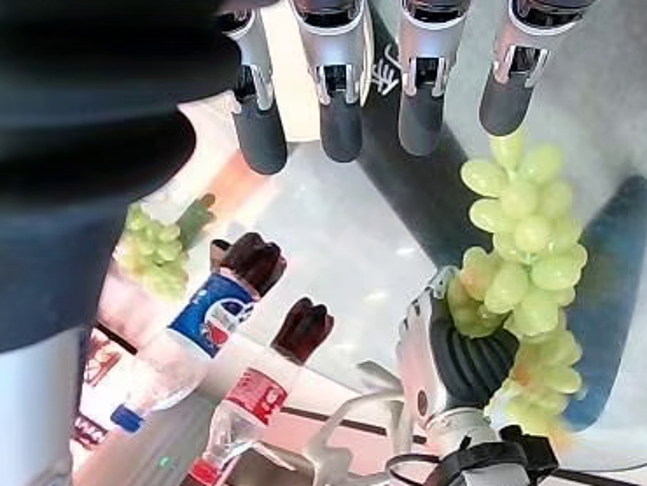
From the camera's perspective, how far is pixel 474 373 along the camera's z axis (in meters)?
0.34

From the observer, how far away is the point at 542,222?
0.31 meters

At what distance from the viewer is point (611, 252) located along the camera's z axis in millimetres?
351

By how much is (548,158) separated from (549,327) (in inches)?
4.30

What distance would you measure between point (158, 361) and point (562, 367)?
1.265 feet

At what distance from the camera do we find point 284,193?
0.53 metres

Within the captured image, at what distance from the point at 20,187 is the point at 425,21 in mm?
109

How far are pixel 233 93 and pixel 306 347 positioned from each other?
0.55 m

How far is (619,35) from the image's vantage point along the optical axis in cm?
25.7

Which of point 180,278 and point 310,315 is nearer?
point 310,315

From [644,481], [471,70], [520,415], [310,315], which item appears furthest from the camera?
[644,481]

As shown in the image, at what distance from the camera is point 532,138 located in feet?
1.04

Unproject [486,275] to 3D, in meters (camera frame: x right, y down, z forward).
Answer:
(0.105, 0.020, 0.343)

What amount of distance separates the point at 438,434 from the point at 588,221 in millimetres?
168

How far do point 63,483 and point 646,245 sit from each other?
0.35 m

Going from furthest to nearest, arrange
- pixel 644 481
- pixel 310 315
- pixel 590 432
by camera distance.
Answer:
pixel 644 481, pixel 310 315, pixel 590 432

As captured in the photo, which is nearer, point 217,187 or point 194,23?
point 194,23

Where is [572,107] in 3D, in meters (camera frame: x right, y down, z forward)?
(0.136, -0.074, 0.294)

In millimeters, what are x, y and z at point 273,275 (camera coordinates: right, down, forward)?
(-53, 37, 628)

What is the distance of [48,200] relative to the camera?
0.174 ft

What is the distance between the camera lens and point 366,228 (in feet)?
1.62

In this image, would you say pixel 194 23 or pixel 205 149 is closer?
pixel 194 23

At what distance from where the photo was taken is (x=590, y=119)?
0.29m
